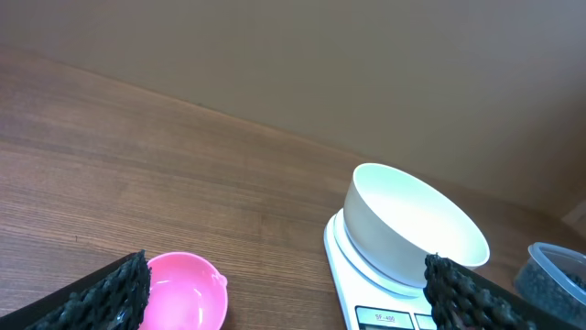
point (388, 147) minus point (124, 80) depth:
14cm.
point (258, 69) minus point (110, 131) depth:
16cm.
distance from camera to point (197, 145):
47cm.
